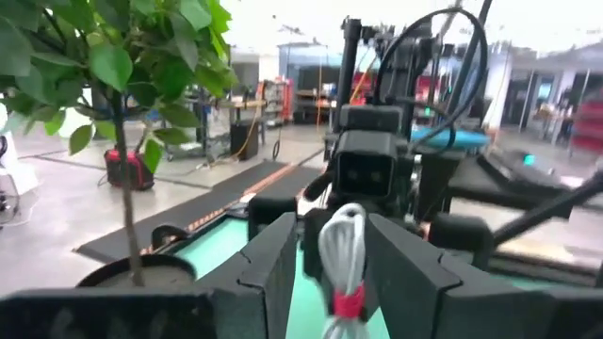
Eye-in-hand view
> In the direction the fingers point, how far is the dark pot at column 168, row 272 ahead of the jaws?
8.0 in
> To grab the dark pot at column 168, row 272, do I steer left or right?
Left
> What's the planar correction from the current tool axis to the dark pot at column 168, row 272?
Left: 6.9 in / down: 7.2 in
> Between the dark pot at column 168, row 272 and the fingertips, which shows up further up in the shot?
The fingertips
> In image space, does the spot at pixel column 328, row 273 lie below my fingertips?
Yes
